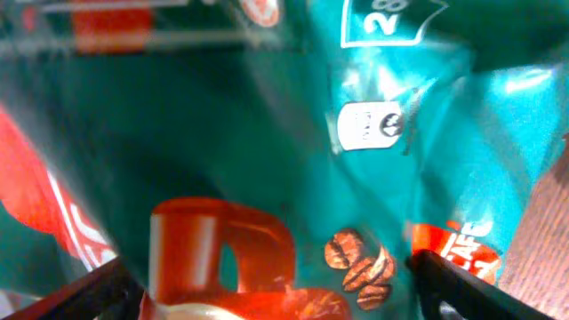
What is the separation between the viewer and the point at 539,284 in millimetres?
123

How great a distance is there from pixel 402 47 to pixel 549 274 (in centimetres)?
12.8

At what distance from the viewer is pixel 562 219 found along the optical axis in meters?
0.11

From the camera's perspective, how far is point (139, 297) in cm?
8.1

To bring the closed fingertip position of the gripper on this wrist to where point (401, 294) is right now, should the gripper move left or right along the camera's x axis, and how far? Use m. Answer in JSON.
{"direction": "right", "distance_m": 0.032}

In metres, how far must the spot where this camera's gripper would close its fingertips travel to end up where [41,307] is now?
0.06

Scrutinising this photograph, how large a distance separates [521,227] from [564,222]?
14mm

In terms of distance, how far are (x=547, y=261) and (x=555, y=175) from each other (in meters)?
0.04

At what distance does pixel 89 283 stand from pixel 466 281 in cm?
8.9

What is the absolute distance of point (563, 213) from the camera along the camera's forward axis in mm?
110

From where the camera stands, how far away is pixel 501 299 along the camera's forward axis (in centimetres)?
6.2

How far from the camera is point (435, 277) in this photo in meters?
0.07

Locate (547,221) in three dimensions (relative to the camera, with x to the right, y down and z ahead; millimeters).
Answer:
(104, 25, 112)

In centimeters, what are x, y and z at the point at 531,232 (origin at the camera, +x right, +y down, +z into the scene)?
(10.1, 3.0, 11.5)

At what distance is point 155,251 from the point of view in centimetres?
6.1

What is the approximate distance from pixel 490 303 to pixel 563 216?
0.08 m

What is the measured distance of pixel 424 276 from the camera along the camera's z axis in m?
0.08

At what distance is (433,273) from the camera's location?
0.08 metres

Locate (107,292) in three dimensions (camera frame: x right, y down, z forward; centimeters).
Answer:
(-4.1, 3.1, 6.7)

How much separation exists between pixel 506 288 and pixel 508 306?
0.292ft
